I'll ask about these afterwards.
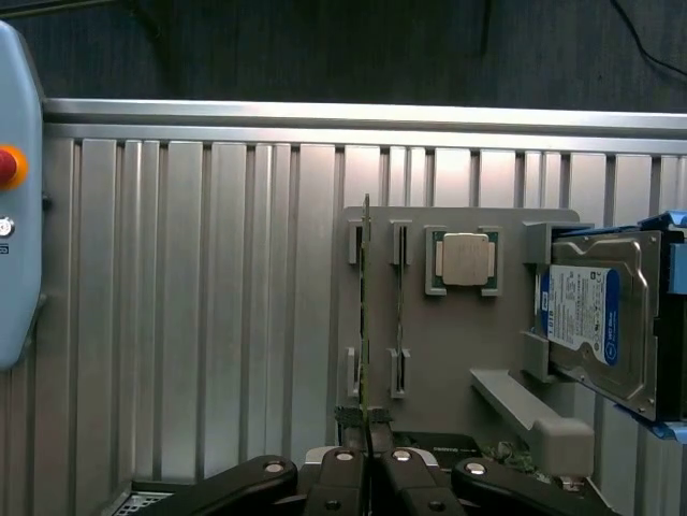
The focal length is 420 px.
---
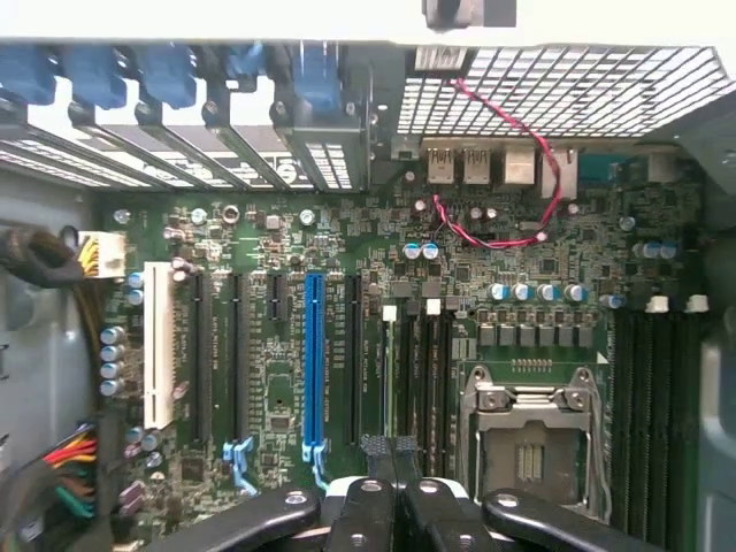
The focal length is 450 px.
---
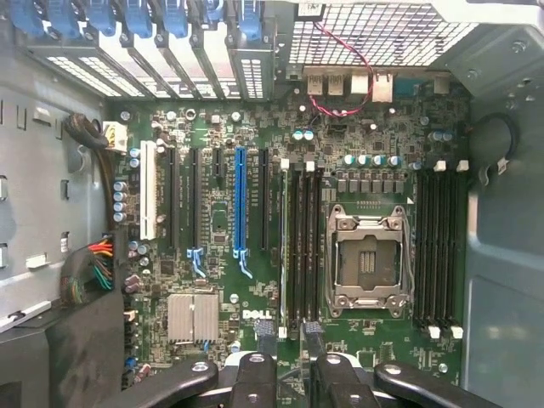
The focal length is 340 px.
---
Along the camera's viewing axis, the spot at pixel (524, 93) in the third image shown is 9.2 inches out.
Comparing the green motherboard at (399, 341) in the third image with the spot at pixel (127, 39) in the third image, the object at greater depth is the green motherboard at (399, 341) in the third image.
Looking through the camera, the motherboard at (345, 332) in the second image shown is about 9.5 inches away.
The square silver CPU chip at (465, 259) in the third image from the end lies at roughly 13.9 inches from the camera.
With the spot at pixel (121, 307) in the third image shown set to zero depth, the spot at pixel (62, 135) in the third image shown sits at -1.6 inches.
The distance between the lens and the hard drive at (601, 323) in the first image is 10.4 inches.
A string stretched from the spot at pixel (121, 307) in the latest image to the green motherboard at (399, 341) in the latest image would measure 9.9 inches.
